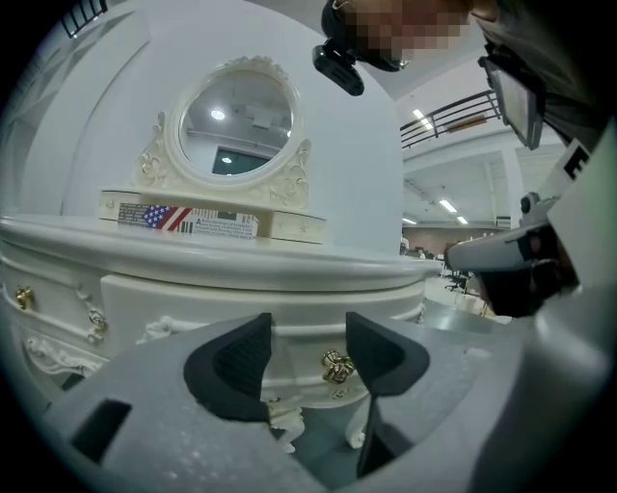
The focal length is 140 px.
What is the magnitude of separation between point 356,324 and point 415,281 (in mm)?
163

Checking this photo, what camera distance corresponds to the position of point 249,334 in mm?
63

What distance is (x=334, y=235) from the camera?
636 millimetres

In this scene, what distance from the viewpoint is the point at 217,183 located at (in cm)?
40.5

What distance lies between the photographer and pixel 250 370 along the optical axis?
0.061 metres

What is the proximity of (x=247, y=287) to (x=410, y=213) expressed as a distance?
5519mm

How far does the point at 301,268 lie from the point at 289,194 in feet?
1.471

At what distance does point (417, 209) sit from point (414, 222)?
56.9cm

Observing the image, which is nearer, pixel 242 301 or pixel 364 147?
pixel 242 301

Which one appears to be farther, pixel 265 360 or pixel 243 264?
pixel 243 264

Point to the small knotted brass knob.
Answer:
[335,366]

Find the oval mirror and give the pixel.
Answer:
(237, 119)

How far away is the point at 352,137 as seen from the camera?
659 millimetres

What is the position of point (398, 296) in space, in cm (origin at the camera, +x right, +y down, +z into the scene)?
(9.9, 5.7, 14.2)

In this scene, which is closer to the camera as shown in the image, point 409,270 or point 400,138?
point 409,270

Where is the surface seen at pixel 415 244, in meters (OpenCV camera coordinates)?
(4.024, -0.042, 4.788)

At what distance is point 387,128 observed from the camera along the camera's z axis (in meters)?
0.800

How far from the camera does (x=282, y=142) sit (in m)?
0.513

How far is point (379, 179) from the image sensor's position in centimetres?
76.3
